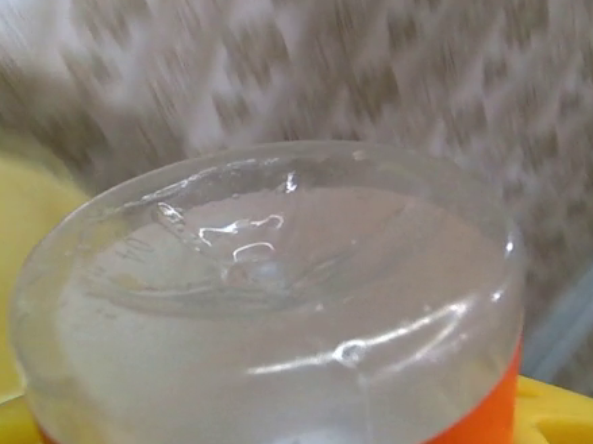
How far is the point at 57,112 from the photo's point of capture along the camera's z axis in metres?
0.474

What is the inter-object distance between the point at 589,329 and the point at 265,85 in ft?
2.422

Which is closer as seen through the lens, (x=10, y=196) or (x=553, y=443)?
(x=553, y=443)

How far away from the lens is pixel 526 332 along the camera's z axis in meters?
0.951

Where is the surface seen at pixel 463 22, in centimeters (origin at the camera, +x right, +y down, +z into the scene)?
(18.0, -21.6, 55.8)

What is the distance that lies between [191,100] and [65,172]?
14.1cm

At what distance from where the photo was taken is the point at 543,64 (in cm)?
62.4

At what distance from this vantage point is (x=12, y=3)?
1.358ft

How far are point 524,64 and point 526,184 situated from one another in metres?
0.185

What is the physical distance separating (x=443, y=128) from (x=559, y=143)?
0.196 m

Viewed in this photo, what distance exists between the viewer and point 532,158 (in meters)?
0.709

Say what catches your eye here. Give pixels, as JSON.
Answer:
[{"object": "orange-labelled bottle", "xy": [274, 324]}]

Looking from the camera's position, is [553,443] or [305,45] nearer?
[553,443]

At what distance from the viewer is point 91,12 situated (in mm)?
437

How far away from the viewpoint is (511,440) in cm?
7.1

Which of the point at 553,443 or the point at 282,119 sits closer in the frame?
the point at 553,443

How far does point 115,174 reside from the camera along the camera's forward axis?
527mm

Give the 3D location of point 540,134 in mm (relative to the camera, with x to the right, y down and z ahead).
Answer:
(322, -116, 688)
